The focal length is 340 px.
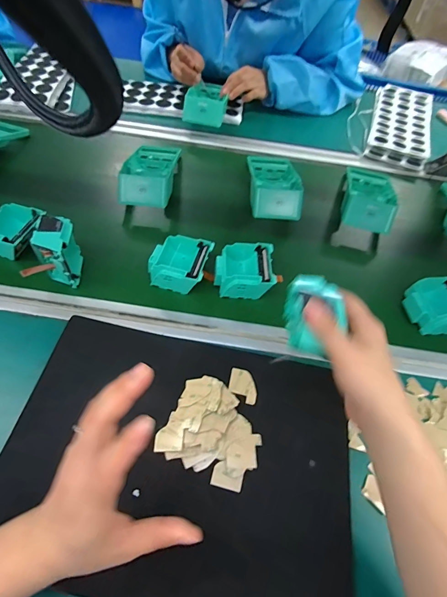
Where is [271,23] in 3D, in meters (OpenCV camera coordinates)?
(0.101, -0.575, 0.717)

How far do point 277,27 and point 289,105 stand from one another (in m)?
0.15

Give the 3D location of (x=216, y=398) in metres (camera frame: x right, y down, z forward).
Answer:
(-0.007, 0.108, 0.373)

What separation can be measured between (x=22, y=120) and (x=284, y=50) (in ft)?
1.90

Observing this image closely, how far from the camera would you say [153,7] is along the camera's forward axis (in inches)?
32.87

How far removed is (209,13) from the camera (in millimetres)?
742

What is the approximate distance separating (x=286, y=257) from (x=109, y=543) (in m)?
0.43

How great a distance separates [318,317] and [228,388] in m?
0.16

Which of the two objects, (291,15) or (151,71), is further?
(151,71)

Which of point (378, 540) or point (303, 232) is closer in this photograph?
point (378, 540)

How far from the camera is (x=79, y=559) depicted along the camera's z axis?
22.1 cm

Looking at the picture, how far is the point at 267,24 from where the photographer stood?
2.375ft

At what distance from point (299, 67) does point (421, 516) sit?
2.670ft

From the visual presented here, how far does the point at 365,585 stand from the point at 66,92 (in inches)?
37.44

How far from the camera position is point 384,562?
0.30 m

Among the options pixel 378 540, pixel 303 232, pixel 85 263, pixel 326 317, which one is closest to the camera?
pixel 326 317

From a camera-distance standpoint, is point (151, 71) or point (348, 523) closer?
point (348, 523)

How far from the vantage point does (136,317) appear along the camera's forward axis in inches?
17.54

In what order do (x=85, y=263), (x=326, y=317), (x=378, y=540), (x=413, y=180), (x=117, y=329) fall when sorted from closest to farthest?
(x=326, y=317), (x=378, y=540), (x=117, y=329), (x=85, y=263), (x=413, y=180)

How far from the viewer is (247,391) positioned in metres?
0.39

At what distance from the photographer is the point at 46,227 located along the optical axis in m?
0.44

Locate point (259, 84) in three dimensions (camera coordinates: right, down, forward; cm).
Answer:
(7.6, -44.9, 71.8)

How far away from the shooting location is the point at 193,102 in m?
0.68
